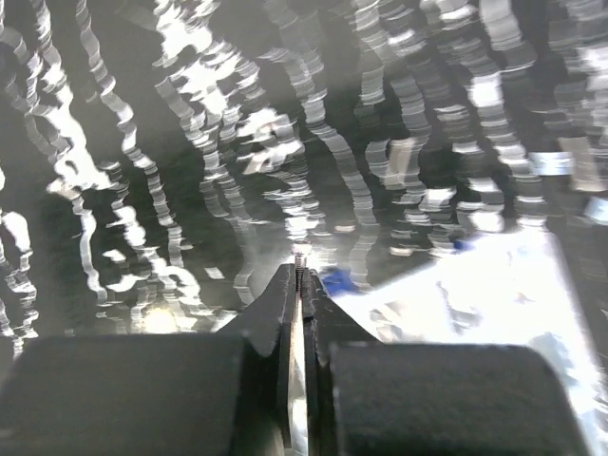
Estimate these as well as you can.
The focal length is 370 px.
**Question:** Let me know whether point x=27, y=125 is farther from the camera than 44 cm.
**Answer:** No.

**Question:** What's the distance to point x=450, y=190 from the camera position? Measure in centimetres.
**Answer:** 29.4 cm.

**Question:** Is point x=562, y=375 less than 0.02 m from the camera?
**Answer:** No.

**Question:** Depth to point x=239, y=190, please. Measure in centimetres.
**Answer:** 26.7 cm.

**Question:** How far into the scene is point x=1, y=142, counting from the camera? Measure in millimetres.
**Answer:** 242 mm.

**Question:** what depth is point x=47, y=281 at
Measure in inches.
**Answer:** 9.6 in.

